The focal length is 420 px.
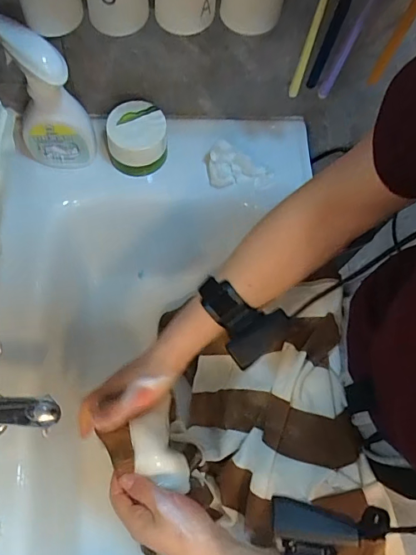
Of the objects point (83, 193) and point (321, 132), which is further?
point (321, 132)

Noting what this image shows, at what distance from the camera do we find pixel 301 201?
41.0 cm

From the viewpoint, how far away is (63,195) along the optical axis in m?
0.633

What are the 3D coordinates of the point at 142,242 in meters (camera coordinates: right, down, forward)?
(-0.113, -0.052, 0.695)

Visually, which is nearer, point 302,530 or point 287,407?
point 302,530

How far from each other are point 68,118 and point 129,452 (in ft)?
1.405

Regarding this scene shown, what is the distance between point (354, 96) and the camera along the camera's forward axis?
69.1 centimetres

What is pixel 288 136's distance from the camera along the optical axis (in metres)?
0.696

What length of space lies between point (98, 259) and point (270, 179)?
29.2 centimetres

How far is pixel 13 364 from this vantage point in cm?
50.3

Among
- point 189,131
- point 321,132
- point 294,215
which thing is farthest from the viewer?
point 321,132

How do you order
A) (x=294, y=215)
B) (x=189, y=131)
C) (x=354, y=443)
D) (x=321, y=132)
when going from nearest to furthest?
(x=294, y=215)
(x=354, y=443)
(x=189, y=131)
(x=321, y=132)

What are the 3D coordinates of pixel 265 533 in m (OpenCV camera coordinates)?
(0.069, 0.318, 0.505)

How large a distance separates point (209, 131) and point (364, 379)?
42.7cm

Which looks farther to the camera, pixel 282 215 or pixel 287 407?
pixel 287 407

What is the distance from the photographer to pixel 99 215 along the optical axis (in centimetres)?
66.0

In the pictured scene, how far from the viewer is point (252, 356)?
1.448 feet

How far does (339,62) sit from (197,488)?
50.9 cm

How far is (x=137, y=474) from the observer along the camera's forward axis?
39.0cm

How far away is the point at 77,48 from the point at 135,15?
0.407ft

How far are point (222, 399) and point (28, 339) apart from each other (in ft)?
0.916

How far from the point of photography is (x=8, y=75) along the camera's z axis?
59.0 cm

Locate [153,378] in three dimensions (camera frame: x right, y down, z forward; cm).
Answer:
(-5.7, 10.4, 41.6)
